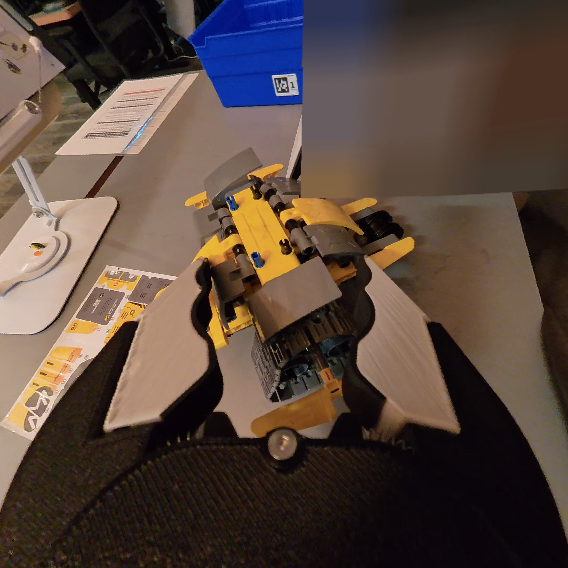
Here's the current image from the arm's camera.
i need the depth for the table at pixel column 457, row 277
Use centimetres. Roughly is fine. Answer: 23
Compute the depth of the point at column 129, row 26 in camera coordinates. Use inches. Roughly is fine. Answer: 63
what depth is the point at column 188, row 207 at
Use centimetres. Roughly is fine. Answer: 36
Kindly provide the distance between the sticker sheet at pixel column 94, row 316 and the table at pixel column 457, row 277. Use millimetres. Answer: 394
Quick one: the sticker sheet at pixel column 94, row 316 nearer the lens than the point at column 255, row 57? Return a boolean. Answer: True
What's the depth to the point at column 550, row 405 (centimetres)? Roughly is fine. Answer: 18
